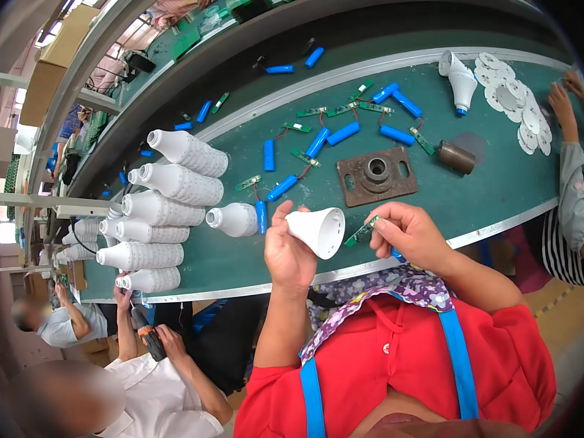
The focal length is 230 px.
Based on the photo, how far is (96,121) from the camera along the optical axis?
2.488 feet

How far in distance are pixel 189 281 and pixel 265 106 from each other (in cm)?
46.5

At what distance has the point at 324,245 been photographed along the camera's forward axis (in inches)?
11.79

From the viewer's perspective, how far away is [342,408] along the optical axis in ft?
0.50

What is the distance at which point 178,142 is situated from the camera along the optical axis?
0.34m

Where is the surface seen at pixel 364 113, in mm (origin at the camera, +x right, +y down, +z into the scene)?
(143, -205, 387)

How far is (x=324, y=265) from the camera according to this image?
404mm

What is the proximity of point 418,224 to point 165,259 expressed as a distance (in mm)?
509

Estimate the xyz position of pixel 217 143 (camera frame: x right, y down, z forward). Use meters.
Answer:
(-0.176, -0.185, 0.501)

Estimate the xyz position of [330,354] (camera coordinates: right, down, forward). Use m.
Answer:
(0.046, 0.149, 0.214)

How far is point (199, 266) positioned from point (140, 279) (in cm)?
15.2

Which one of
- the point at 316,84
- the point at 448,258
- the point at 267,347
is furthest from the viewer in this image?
the point at 316,84

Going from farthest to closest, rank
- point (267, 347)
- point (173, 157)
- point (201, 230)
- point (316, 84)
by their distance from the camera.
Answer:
1. point (201, 230)
2. point (316, 84)
3. point (173, 157)
4. point (267, 347)

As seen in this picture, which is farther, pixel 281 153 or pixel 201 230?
pixel 201 230

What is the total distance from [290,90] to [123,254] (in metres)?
0.50

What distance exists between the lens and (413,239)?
233mm

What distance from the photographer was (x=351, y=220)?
1.280 ft

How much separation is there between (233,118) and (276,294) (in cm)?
40.8

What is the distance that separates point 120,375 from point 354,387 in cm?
75.2

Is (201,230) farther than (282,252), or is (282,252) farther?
(201,230)

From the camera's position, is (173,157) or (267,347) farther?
(173,157)

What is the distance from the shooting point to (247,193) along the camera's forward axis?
0.47m

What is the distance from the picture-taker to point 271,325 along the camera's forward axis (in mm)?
305
